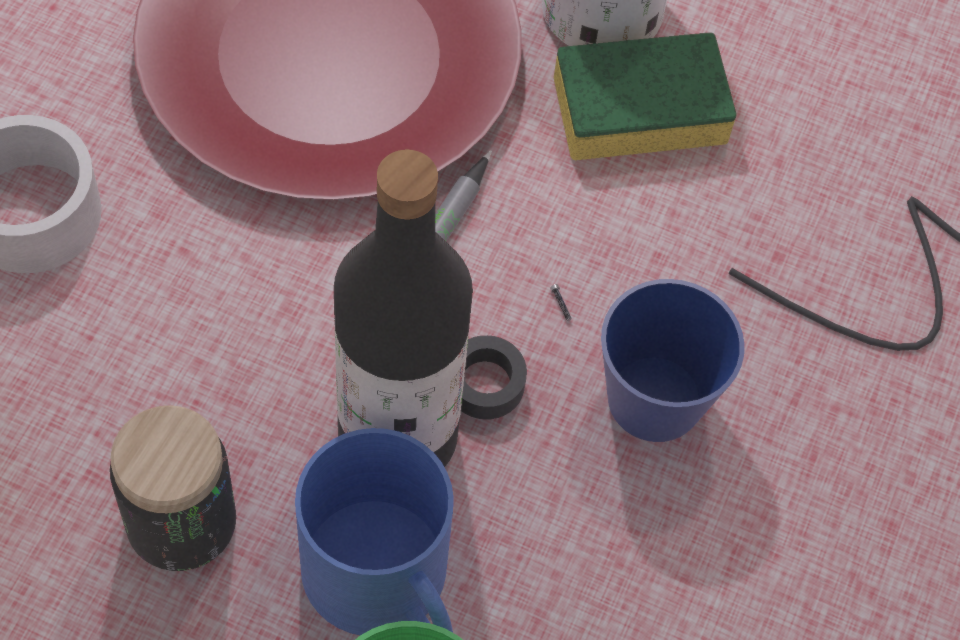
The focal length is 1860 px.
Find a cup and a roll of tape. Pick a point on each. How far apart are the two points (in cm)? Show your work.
Cup: at (668, 356), depth ≈ 120.6 cm
Roll of tape: at (505, 360), depth ≈ 119.2 cm
Gap in the image plane ≈ 10.6 cm
Depth gap = 120.6 - 119.2 = 1.4 cm
Straight-line distance = sqrt(gap in the image plane^2 + depth gap^2) = sqrt(10.6^2 + 1.4^2) = 10.7 cm
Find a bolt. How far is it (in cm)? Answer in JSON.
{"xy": [560, 300], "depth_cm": 122.4}
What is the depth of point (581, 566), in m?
1.143
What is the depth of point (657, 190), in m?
1.275
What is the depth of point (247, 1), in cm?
132.7
